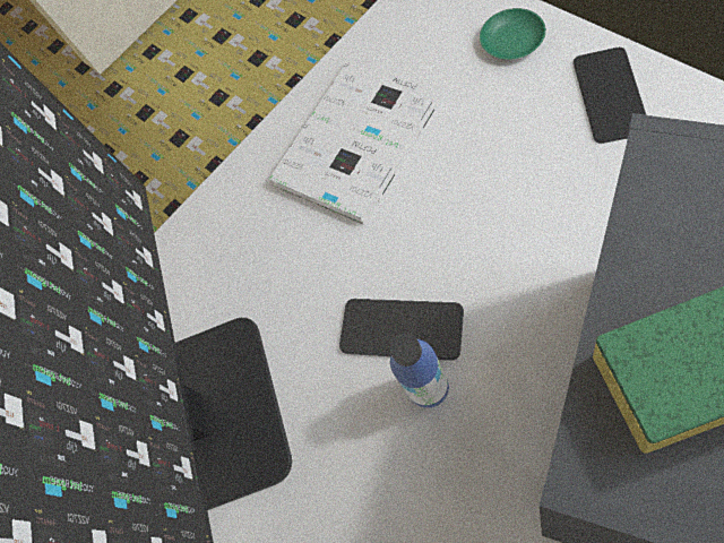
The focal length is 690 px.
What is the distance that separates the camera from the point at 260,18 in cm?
199.2

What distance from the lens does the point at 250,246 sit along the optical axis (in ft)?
3.12

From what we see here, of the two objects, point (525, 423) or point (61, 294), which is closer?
point (61, 294)

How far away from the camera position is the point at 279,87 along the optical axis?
1.87 m

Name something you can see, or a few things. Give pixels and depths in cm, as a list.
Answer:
- monitor (53, 327): 58.0 cm
- sponge (706, 362): 42.5 cm
- phone (609, 93): 90.6 cm
- bottle (417, 370): 69.4 cm

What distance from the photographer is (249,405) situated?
84.6 centimetres

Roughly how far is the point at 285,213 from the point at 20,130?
14.81 inches

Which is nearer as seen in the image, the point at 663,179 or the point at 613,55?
the point at 663,179

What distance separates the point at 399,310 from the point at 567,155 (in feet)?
0.98

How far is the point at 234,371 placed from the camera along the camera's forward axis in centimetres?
86.9

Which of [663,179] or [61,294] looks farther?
[61,294]

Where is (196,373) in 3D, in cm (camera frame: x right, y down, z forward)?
(-21.0, 13.0, 88.0)

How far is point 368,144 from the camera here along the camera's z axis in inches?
37.36

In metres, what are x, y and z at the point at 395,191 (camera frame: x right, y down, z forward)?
(0.045, -0.107, 0.932)

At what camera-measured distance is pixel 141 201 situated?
35.33 inches

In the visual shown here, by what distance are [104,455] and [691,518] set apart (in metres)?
0.45

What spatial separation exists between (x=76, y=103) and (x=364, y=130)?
1.39m

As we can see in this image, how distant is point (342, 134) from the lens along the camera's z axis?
38.05 inches
